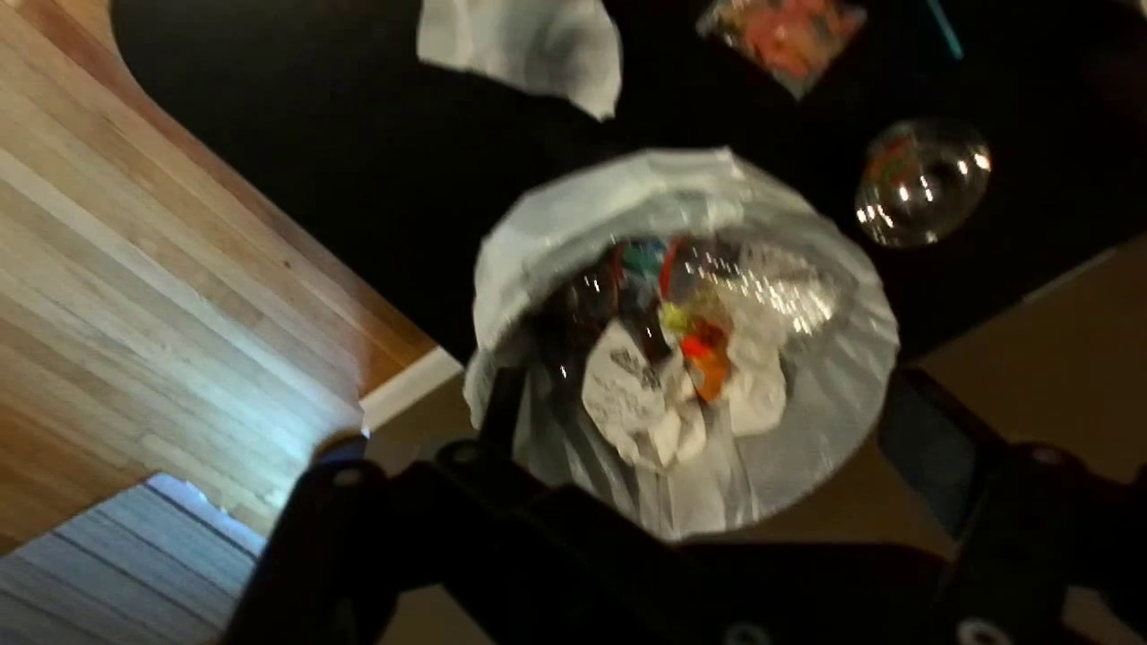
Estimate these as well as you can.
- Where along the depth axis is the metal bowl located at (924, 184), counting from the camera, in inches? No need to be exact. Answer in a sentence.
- The estimated depth of the metal bowl located at (924, 184) from the camera is 24 inches.
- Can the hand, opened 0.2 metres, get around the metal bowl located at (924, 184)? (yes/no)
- yes
